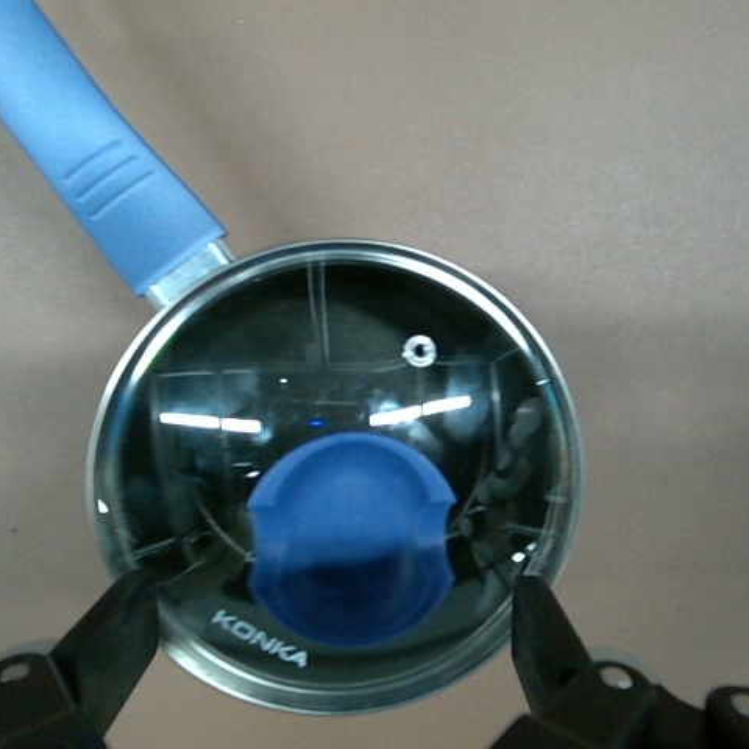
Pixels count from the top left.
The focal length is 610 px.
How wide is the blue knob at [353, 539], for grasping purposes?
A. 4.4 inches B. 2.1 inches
B
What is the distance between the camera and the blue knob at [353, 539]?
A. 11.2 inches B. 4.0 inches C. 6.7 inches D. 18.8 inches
C
